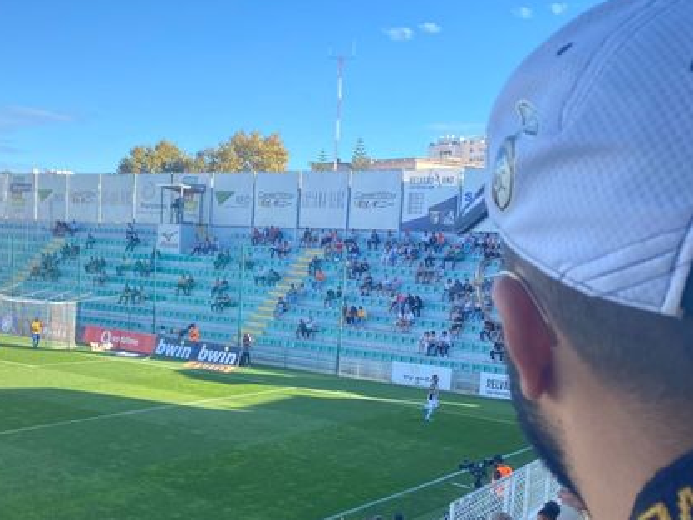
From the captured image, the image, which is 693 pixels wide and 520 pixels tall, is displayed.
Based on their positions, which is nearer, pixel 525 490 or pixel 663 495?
pixel 663 495

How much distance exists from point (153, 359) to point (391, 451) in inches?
624

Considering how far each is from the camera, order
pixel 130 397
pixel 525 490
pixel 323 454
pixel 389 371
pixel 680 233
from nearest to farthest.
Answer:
pixel 680 233
pixel 525 490
pixel 323 454
pixel 130 397
pixel 389 371

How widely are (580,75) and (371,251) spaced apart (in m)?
39.5

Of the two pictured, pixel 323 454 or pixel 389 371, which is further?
pixel 389 371

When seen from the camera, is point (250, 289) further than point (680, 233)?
Yes

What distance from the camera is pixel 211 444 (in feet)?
67.2

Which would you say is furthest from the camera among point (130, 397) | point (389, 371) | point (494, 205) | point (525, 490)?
point (389, 371)

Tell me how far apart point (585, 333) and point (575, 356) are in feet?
0.19

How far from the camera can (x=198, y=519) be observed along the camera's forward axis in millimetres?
15128

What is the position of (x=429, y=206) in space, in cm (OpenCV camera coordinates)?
(381, -251, 3939)

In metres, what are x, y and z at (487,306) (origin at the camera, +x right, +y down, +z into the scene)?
(0.35, 0.12, 2.12)

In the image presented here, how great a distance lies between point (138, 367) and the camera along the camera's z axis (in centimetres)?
3155

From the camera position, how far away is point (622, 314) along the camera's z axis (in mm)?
1432

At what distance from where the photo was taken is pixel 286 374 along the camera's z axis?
32.9 meters

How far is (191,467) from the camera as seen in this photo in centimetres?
1837

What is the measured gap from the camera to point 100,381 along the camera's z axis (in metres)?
28.1

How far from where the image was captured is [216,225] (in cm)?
4555

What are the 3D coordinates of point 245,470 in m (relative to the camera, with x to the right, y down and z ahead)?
(-2.31, 4.78, 18.49)

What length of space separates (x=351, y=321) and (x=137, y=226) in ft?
56.4

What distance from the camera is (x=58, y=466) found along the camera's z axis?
17621 mm

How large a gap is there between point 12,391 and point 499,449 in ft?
48.9

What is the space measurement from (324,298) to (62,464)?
73.8ft
